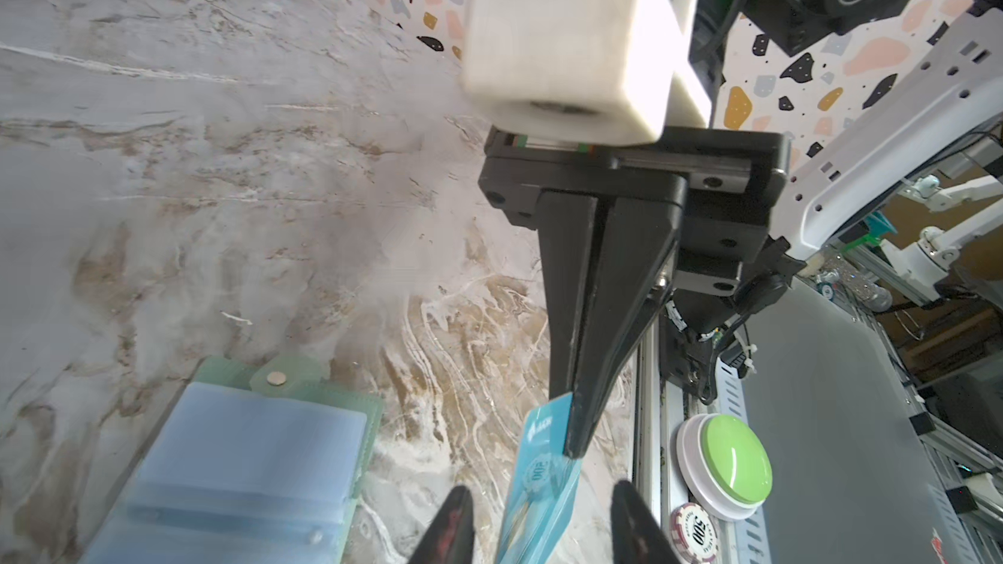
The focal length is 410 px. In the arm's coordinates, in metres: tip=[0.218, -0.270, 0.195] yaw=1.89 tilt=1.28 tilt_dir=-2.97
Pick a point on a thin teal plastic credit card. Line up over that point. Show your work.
Thin teal plastic credit card: at (546, 474)
Where the gripper would land: (508, 536)
Offset right in the image: about 0.013 m
Offset up in the image: about 0.018 m
Image right, in the arm's axes = (cos(yaw), sin(yaw)) = (cos(1.89), sin(1.89)) = (-0.314, 0.949)
Image up, in the arm's axes = (-sin(yaw), cos(yaw)) = (-0.949, -0.314)
Move = offset right * image right + offset up * image up = 0.013 * (-0.314, 0.949) + 0.018 * (-0.949, -0.314) = (-0.021, 0.007) m
New position = tip + move = (0.218, -0.270) + (-0.021, 0.007) = (0.197, -0.263) m
Length of the move = sqrt((-0.021)^2 + 0.007^2) = 0.022 m
Lined up to begin with (within 0.02 m)? 0.022 >= 0.02, so no
